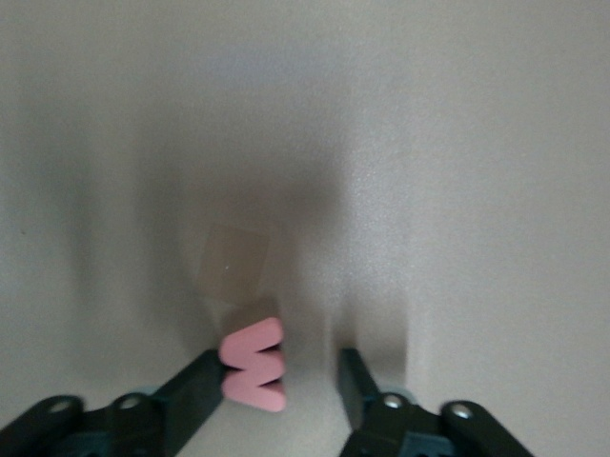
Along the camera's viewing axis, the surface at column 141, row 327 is 146 millimeters out.
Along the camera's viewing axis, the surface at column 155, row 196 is 141 millimeters out.
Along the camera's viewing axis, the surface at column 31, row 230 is 139 millimeters out.
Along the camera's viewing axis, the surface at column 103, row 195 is 140 millimeters out.
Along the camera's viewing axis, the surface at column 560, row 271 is 155 millimeters out.
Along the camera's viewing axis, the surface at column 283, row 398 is 146 millimeters out.
